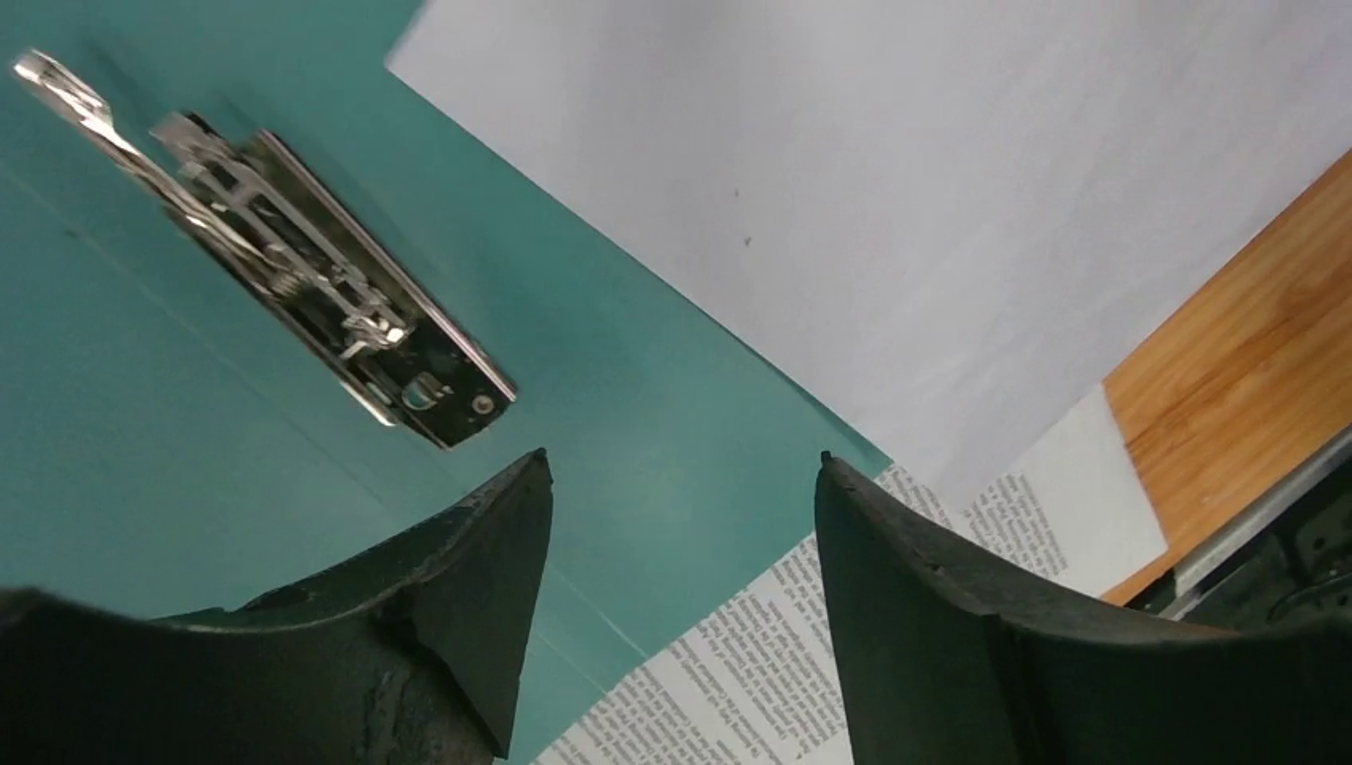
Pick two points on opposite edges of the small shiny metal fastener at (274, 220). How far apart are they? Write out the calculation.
Real span ≈ 3.3 cm
Edges: (227, 270), (315, 178)
Span in the image = √((315 − 227)² + (270 − 178)²) = 127 px
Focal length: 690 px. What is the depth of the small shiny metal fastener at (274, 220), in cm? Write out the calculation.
Distance from the camera = focal length × real span / span in the image = 690 × 3.3 / 127 = 17.9 cm
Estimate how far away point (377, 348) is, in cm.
19.6
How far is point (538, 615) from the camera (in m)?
0.23
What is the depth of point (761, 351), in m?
0.23
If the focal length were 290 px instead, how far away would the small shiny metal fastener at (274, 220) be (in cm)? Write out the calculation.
Distance from the camera = focal length × real span / span in the image = 290 × 3.3 / 127 = 7.5 cm
